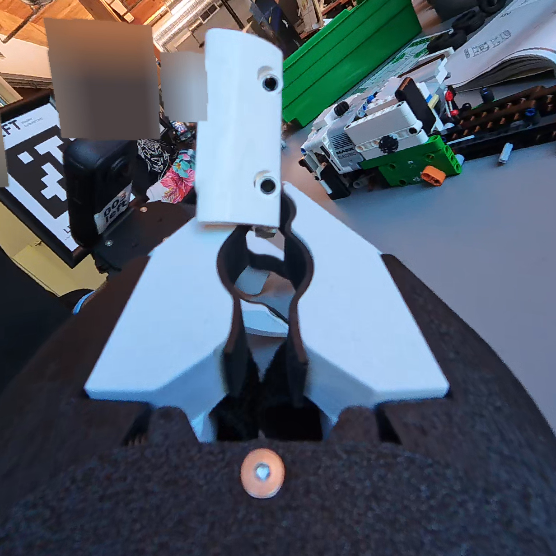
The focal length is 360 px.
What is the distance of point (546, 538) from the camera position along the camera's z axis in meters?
0.05

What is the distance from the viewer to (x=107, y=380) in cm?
6.8

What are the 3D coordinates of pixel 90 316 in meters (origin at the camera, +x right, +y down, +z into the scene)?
(-0.040, 0.007, 0.079)

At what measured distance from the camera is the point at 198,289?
8.6 centimetres

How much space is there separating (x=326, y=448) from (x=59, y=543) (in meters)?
0.04

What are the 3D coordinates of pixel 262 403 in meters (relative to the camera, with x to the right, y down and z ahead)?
(-0.009, 0.065, 0.211)

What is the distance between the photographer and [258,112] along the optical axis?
9.9 centimetres

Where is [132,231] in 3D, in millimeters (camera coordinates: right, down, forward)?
(-112, -38, 273)

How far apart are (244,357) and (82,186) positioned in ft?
0.62

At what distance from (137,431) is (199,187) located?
6.1cm

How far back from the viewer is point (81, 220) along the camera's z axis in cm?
24.9

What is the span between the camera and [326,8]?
3.51 metres

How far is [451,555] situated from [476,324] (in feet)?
0.46

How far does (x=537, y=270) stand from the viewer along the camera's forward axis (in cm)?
16.6

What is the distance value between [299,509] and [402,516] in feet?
0.04

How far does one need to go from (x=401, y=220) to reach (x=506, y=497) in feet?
0.72

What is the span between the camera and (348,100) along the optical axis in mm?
314

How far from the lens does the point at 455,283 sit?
19.1 centimetres
